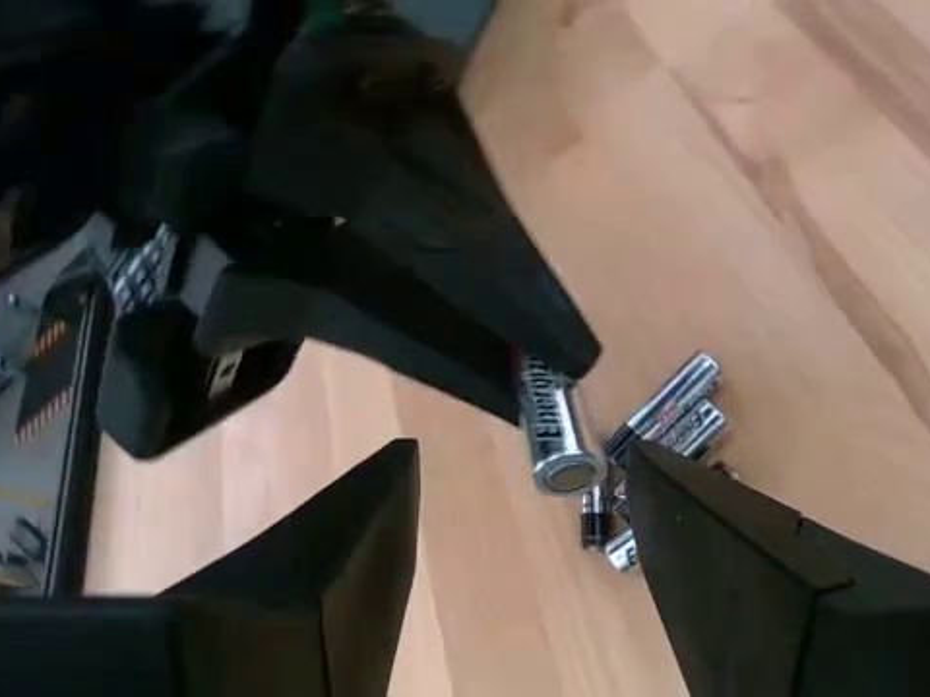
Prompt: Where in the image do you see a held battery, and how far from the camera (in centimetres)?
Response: 555,430, 12 cm

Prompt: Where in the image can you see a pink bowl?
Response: Not in this picture

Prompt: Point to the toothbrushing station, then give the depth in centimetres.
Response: No toothbrushing station in this image

